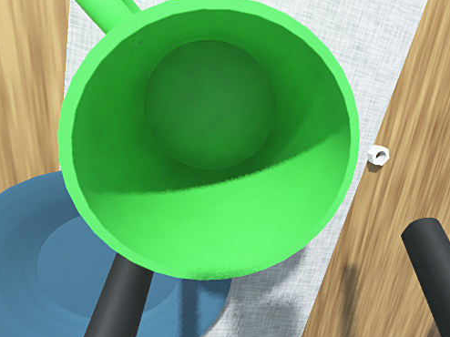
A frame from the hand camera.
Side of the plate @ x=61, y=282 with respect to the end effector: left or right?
Left, no doubt.
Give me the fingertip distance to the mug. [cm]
The mug is 8.2 centimeters away.
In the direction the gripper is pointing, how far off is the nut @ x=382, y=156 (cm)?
The nut @ x=382, y=156: 8.0 centimeters.
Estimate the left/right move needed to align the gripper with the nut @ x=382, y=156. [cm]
8.0 centimeters right or so.
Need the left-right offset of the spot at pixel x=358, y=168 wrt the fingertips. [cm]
Maybe 6.4 centimeters right.
